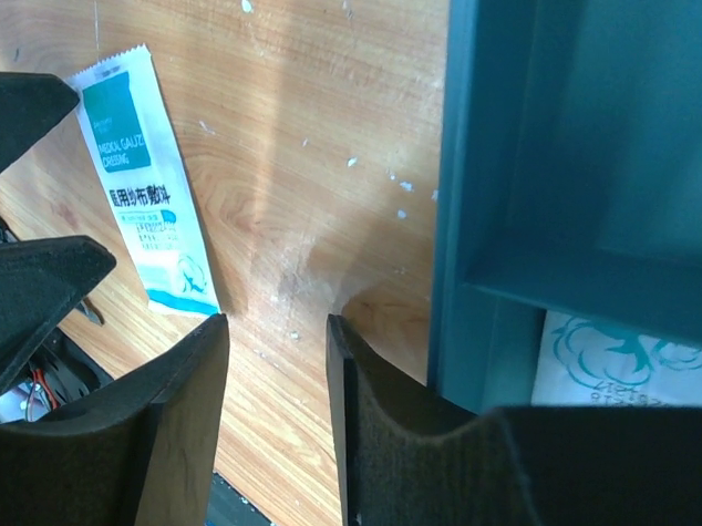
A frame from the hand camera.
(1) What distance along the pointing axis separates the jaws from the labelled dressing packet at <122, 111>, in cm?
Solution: 6.9
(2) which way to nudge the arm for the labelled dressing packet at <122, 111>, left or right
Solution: left
